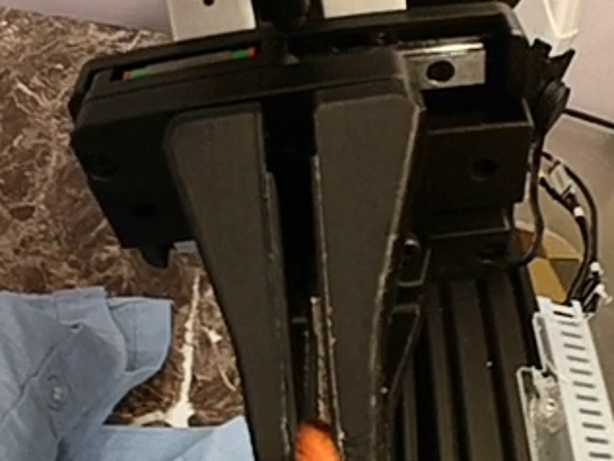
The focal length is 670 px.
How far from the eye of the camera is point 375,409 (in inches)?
3.95

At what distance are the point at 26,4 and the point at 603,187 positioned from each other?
653 millimetres

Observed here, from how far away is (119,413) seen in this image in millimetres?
318

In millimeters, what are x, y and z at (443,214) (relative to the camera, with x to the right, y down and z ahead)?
(32, -4, 154)

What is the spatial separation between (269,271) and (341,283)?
0.040ft

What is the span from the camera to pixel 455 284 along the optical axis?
0.450 metres

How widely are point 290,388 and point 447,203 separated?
6.8cm

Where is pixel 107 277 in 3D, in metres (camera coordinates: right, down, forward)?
(-0.118, 0.027, 0.384)

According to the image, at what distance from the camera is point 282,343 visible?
0.349ft

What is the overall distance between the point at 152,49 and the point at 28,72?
44.5 cm

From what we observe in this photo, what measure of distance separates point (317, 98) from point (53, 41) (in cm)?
53.7

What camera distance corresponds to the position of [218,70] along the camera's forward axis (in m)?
0.133

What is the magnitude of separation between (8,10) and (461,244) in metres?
0.611

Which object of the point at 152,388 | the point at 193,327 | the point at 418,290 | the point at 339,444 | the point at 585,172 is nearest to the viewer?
the point at 339,444

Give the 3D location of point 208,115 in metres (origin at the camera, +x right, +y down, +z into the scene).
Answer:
(-0.018, -0.022, 0.123)

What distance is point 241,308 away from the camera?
0.109 meters

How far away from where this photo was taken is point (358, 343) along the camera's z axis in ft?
0.338

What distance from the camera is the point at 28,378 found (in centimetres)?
22.2

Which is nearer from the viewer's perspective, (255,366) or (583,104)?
(255,366)

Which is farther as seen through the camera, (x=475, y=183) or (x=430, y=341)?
(x=430, y=341)

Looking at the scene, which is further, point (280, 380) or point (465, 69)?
point (465, 69)

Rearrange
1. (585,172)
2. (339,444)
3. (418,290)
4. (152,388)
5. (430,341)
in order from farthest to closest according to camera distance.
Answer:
(585,172) → (430,341) → (152,388) → (418,290) → (339,444)

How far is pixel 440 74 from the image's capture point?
138 mm
